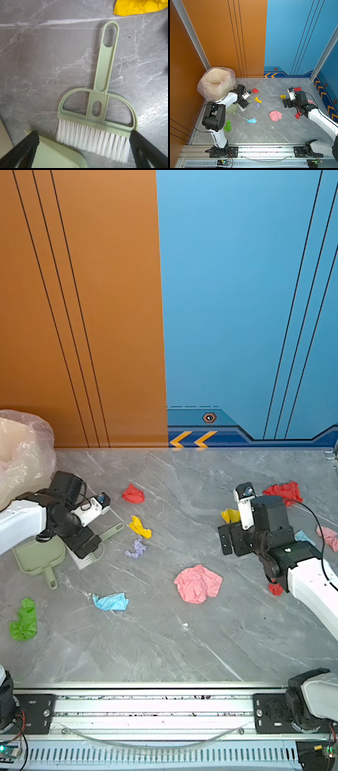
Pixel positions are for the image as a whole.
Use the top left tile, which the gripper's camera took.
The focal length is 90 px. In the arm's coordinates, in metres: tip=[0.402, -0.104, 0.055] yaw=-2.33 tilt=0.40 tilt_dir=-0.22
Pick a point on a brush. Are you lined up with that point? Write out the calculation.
Brush: pixel (98, 110)
Where the gripper would land: (90, 116)
Error right in the image ≈ 0.012 m
Error up in the image ≈ 0.007 m
Image right, in the arm's axes = (cos(yaw), sin(yaw)) = (cos(-2.33), sin(-2.33)) = (-0.688, -0.725)
Image up, in the arm's axes = (-sin(yaw), cos(yaw)) = (0.725, -0.688)
Move = error right × image right + error up × image up = 0.012 × (-0.688, -0.725) + 0.007 × (0.725, -0.688) = (-0.003, -0.014) m
Goal = tip + move = (0.402, -0.104) + (-0.003, -0.014) = (0.399, -0.118) m
Length of the move = √((-0.003)² + (-0.014)²) = 0.014 m
Lined up (within 0.02 m)? 0.014 < 0.02, so yes
